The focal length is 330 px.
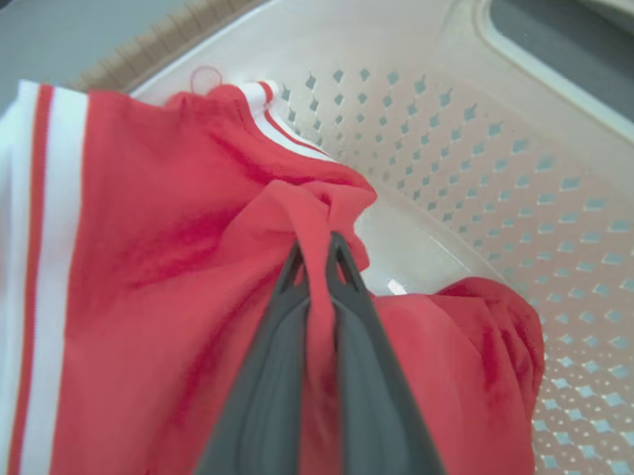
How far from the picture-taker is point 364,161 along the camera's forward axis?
0.689 feet

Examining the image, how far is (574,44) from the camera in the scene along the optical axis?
0.244 meters

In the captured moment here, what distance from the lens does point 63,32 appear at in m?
0.236

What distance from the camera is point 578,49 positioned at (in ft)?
0.795

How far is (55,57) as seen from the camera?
0.747 feet

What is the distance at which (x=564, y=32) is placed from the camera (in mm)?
246

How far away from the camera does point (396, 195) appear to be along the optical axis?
0.706 ft
